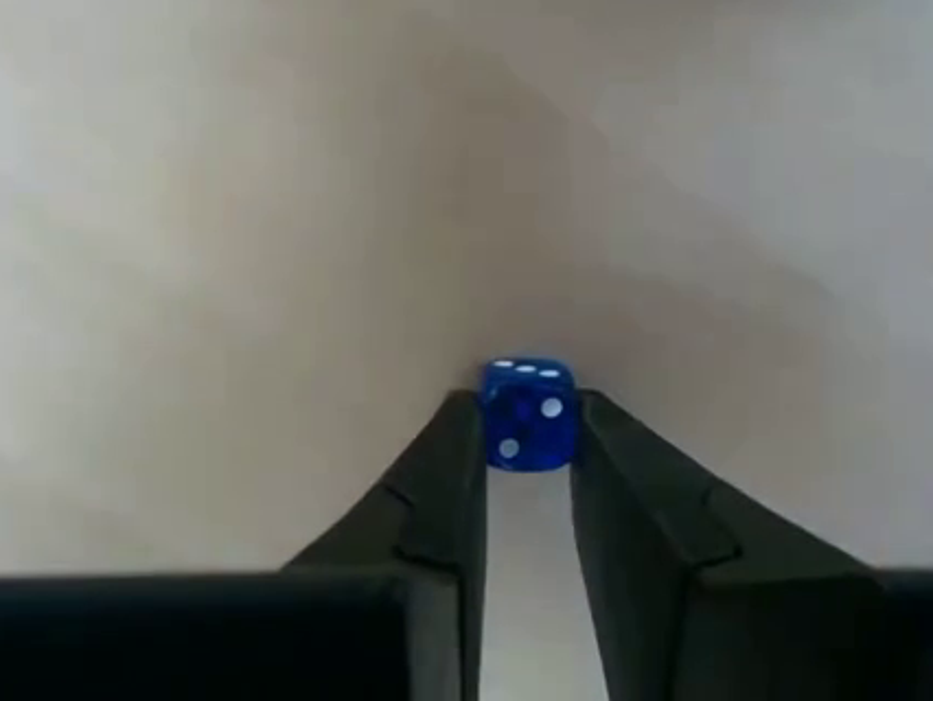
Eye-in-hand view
I'm about to grab the small blue die. How wide is it? (in millimeters)
13

Could you estimate how far the small blue die is from the camera? (in millimeters)
100

